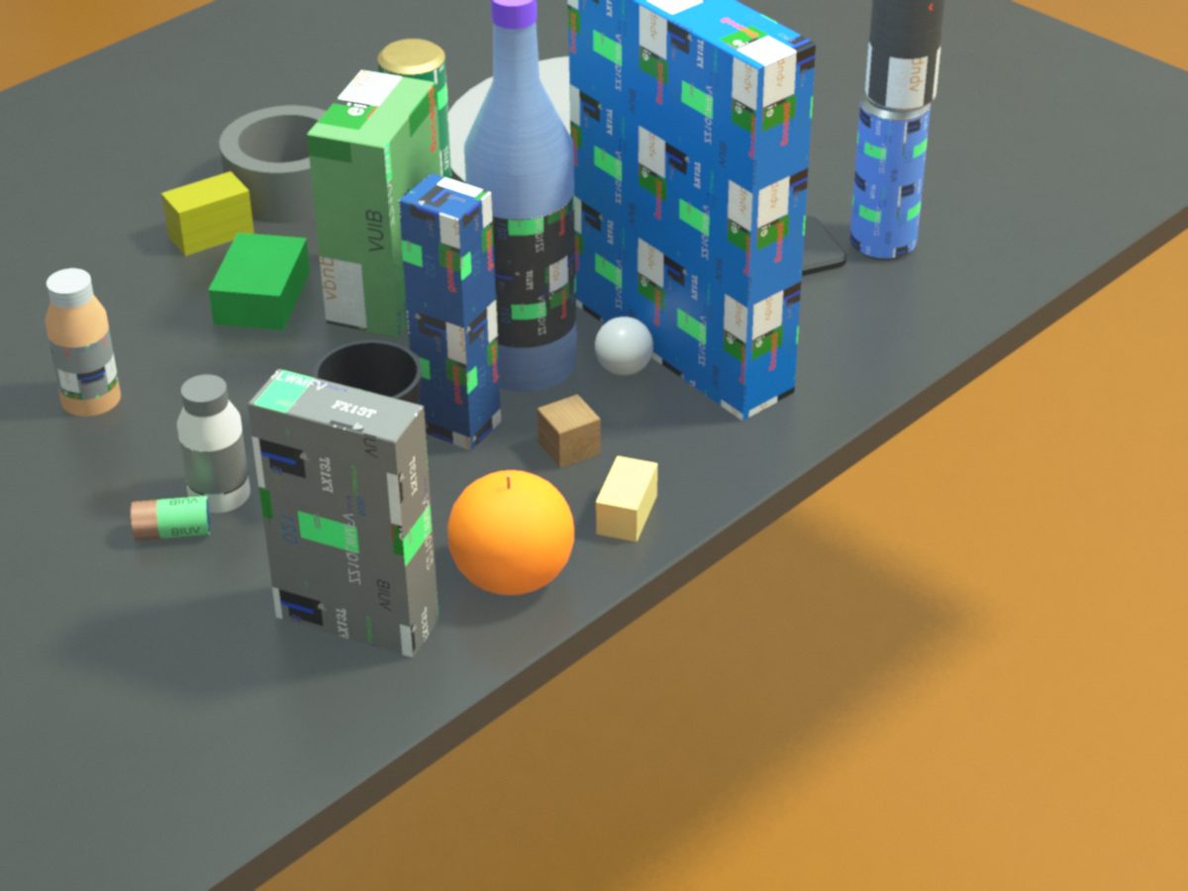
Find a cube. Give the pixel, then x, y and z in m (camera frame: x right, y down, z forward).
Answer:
[568, 431], at (-0.018, -0.010, 1.533)

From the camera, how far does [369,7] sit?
2.086 m

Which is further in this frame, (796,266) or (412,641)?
(796,266)

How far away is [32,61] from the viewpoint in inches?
133.31

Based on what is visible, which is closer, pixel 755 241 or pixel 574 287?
pixel 755 241

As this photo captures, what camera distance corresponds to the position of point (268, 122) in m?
1.838

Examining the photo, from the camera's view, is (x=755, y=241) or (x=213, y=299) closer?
(x=755, y=241)

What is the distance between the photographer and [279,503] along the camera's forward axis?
4.480 feet

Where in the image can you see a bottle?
[212,445]

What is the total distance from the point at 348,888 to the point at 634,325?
0.769 metres

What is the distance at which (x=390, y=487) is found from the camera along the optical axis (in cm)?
131.7

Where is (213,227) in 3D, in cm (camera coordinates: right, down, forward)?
(-30.3, -17.4, 176.1)

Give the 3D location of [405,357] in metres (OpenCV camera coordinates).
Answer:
(-0.128, -0.060, 1.503)

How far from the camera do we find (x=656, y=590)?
1.473 meters

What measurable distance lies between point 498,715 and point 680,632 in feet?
3.299

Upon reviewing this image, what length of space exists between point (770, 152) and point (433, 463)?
32.3 cm

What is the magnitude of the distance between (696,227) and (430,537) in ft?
1.024

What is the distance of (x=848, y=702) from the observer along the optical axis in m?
2.309

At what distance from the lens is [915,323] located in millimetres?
1682
